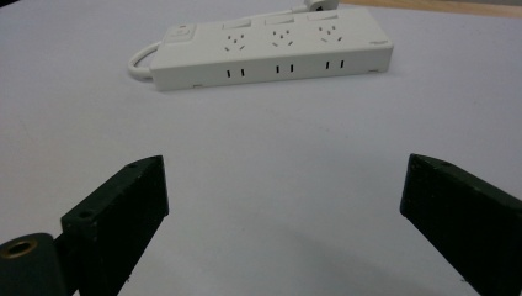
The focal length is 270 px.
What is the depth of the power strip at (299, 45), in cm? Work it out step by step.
True span ≈ 20.9 cm
Endpoints: (153, 58), (388, 38)
Apparent span = sqrt((388 - 153)^2 + (58 - 38)^2) = 236 px
Distance from the camera = focal length * true span / apparent span = 270 * 20.9 / 236 = 23.9 cm
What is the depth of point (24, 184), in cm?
18.6
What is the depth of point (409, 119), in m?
0.197
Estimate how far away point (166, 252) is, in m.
0.144
